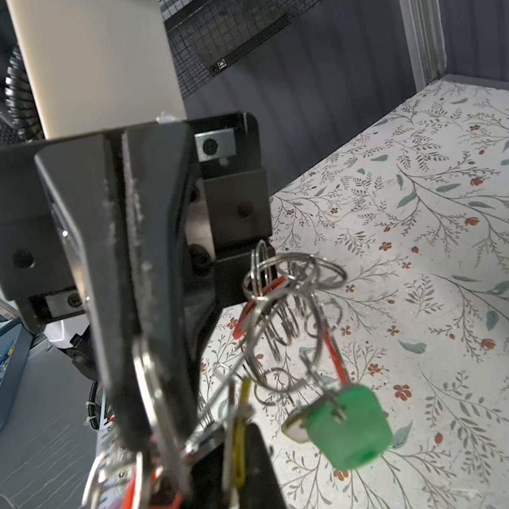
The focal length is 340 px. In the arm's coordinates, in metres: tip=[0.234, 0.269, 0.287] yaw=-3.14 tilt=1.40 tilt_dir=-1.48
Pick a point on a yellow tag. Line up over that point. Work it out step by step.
Yellow tag: at (238, 445)
Where the gripper would land: (230, 441)
Error right in the image ≈ 0.008 m
Error up in the image ≈ -0.007 m
Image right, in the arm's axes = (cos(yaw), sin(yaw)) = (cos(-3.14), sin(-3.14)) = (-1.000, -0.002)
Image up, in the arm's axes = (-sin(yaw), cos(yaw)) = (0.002, -1.000)
Move = error right × image right + error up × image up = 0.008 × (-1.000, -0.002) + (-0.007) × (0.002, -1.000) = (-0.008, 0.007) m
Target = tip + move = (0.234, 0.269) + (-0.008, 0.007) = (0.226, 0.276) m
Distance to move = √((-0.008)² + 0.007²) = 0.011 m
Already lined up (within 0.02 m)? 0.011 < 0.02, so yes
